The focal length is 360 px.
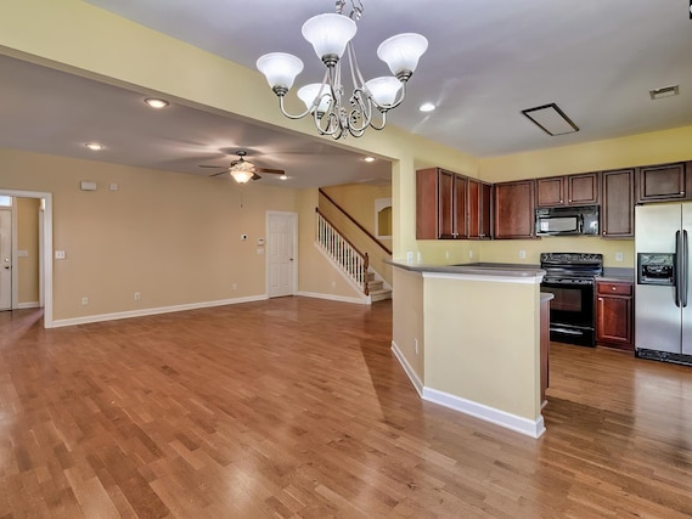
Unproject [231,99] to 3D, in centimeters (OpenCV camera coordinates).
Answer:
(-86, -120, 270)

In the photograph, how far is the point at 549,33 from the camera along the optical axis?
2413 millimetres

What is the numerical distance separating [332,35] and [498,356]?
2.29 m

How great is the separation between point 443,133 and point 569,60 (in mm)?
1784

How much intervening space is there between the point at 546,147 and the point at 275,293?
6.22m

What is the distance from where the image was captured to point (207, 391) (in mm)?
3164

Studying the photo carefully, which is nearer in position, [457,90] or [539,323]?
[539,323]

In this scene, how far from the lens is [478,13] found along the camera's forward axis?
2188mm

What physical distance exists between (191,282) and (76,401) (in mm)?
4401

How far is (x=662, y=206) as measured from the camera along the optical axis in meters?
3.99

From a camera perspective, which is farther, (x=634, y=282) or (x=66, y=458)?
(x=634, y=282)

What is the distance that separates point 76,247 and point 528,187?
7.06 meters

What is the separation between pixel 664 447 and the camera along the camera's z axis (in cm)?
233

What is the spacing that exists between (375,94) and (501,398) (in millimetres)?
2226

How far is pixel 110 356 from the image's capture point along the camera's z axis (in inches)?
162

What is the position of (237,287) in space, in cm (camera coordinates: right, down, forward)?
(-239, 62, 796)

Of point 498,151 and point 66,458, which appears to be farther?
point 498,151

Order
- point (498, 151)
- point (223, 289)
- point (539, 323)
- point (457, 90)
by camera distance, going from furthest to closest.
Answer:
point (223, 289) > point (498, 151) > point (457, 90) > point (539, 323)

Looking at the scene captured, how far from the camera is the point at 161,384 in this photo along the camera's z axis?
3315 millimetres

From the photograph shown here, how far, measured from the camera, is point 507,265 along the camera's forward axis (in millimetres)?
5669

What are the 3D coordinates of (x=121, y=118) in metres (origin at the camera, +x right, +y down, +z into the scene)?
(-2.45, -1.53, 3.89)

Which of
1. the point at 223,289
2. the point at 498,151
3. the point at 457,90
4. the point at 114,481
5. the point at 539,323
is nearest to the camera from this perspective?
the point at 114,481

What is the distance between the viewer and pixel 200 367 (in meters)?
3.78
